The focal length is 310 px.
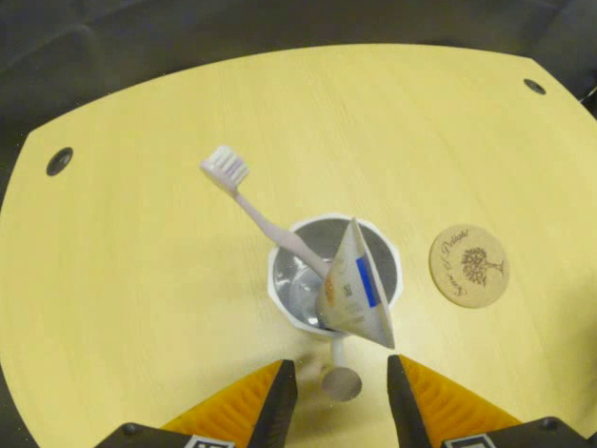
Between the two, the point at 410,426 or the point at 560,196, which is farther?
the point at 560,196

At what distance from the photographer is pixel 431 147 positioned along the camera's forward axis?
1.226 ft

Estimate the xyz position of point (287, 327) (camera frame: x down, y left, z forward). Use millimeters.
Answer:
(112, 13, 273)

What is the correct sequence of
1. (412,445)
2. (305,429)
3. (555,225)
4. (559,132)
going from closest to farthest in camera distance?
(412,445) → (305,429) → (555,225) → (559,132)

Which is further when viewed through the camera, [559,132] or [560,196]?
[559,132]

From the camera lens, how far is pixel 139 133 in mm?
409

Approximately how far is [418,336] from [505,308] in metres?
0.112

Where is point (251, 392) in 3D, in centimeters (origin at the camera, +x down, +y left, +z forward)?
(8.1, 2.2, 11.1)

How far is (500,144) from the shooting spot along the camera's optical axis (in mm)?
377

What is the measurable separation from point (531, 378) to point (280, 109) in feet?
1.713

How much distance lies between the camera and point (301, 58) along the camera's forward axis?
48.7 cm

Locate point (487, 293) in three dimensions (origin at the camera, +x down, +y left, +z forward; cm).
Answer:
(8.5, -20.3, 27.2)

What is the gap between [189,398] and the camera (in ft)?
0.781

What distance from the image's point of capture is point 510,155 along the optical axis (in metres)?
0.367

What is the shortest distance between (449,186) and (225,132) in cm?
31.0

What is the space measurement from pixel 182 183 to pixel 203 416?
0.320m

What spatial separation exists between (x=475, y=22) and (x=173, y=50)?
2.047 feet

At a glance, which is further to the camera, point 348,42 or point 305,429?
point 348,42

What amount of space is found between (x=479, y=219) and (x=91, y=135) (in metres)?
0.621

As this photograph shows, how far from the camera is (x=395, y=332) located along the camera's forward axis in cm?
26.5

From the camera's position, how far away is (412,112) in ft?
1.343

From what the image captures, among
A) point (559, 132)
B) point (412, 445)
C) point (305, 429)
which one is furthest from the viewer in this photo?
point (559, 132)

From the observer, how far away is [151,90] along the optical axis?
46.8 centimetres
